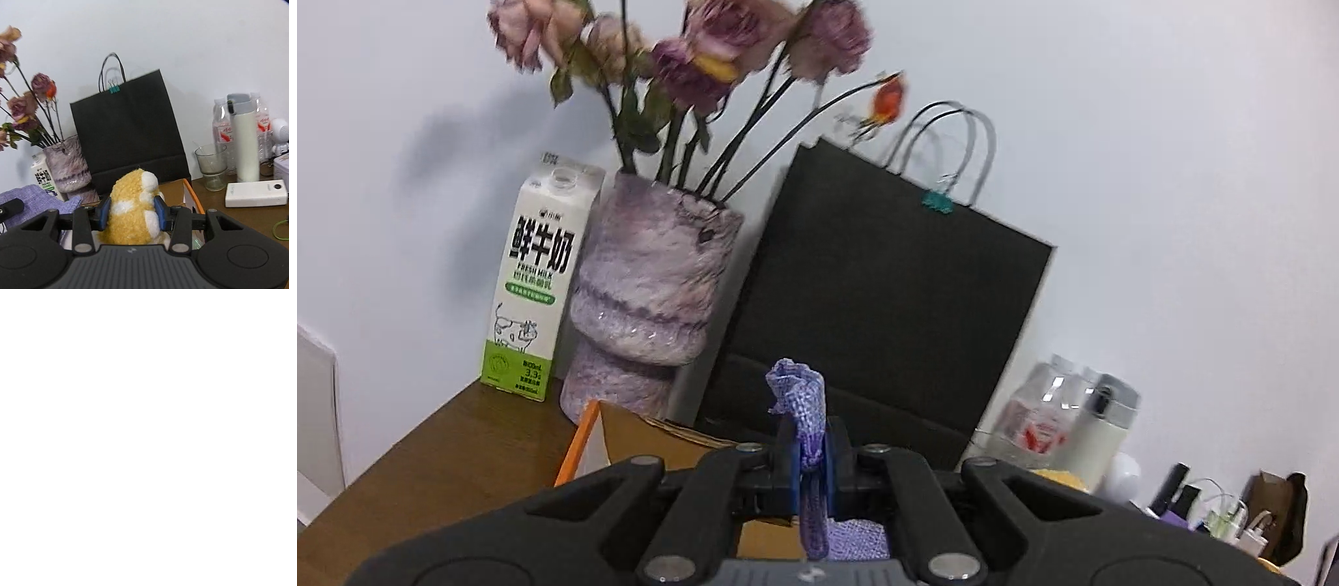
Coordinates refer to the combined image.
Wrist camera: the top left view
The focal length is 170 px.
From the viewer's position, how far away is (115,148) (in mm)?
409

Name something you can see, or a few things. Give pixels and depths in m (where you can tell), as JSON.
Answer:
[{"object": "white power bank", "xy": [256, 193], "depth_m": 0.283}, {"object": "black paper bag", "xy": [128, 133], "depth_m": 0.399}, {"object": "purple cloth", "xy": [30, 203], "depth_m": 0.171}, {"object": "glass", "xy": [212, 167]}, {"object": "white thermos", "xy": [243, 142], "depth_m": 0.328}]

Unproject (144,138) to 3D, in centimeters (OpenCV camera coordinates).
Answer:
(-0.1, -1.3, 39.4)

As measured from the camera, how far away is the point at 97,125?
0.404 metres

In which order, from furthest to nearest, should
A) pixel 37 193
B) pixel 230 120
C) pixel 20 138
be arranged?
pixel 20 138 → pixel 230 120 → pixel 37 193

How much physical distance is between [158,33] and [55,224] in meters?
0.526

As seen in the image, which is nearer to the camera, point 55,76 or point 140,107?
point 140,107

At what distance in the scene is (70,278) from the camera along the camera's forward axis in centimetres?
3.3

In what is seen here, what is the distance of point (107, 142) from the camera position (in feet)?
1.339

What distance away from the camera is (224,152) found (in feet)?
1.217

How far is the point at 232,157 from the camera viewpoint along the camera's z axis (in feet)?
1.336

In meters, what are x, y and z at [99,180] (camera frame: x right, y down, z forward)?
(-0.121, 0.096, 0.425)

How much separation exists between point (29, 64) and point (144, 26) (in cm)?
44.6

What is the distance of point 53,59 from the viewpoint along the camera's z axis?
1.529 ft

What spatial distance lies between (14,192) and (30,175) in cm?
55.3

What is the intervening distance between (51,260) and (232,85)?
546 mm

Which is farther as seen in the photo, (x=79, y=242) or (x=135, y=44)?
(x=135, y=44)

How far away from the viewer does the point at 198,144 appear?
49.1cm
